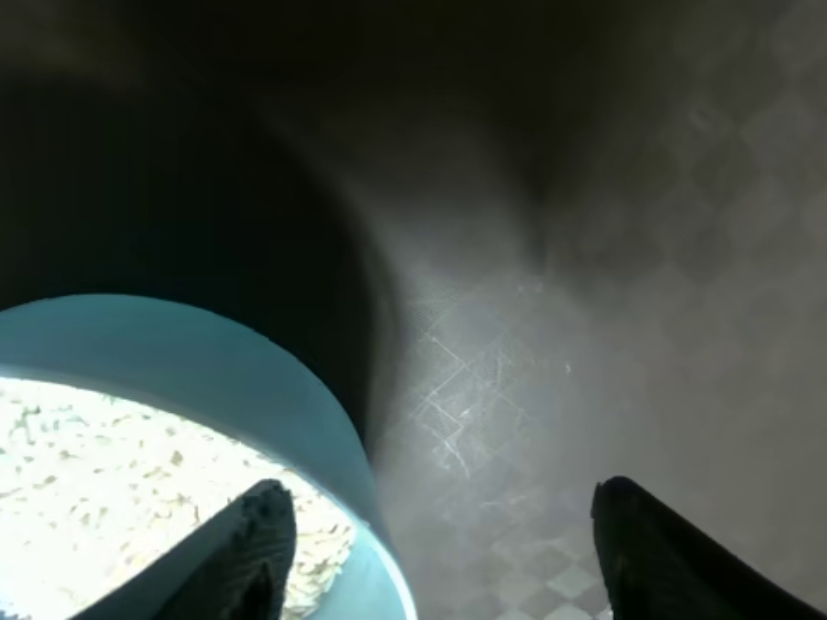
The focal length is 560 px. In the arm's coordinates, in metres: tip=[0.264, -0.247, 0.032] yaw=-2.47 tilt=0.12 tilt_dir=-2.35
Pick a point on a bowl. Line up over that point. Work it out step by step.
Bowl: at (255, 396)
Where the gripper would land: (415, 385)
Offset right in the picture ≈ -0.028 m
Offset up in the picture ≈ 0.017 m
Picture right, in the arm's axes = (cos(yaw), sin(yaw)) = (cos(-2.47), sin(-2.47)) = (-0.783, -0.622)
Picture up, in the arm's axes = (-sin(yaw), cos(yaw)) = (0.622, -0.783)
Move = offset right · picture right + offset up · picture up = -0.028 · (-0.783, -0.622) + 0.017 · (0.622, -0.783) = (0.032, 0.004) m
New position = tip + move = (0.264, -0.247) + (0.032, 0.004) = (0.296, -0.243) m
Length of the move = √(0.032² + 0.004²) = 0.032 m
Lined up already (within 0.02 m)? 0.032 ≥ 0.02, so no
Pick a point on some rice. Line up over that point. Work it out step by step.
Rice: at (38, 483)
Where the gripper would land: (415, 385)
Offset right in the picture ≈ -0.080 m
Offset up in the picture ≈ -0.012 m
Picture right, in the arm's axes = (cos(yaw), sin(yaw)) = (cos(-2.47), sin(-2.47)) = (-0.783, -0.622)
Picture up, in the arm's axes = (-sin(yaw), cos(yaw)) = (0.622, -0.783)
Move = offset right · picture right + offset up · picture up = -0.080 · (-0.783, -0.622) + (-0.012) · (0.622, -0.783) = (0.055, 0.059) m
New position = tip + move = (0.264, -0.247) + (0.055, 0.059) = (0.319, -0.188) m
Length of the move = √(0.055² + 0.059²) = 0.081 m
Lined up already (within 0.02 m)? 0.081 ≥ 0.02, so no
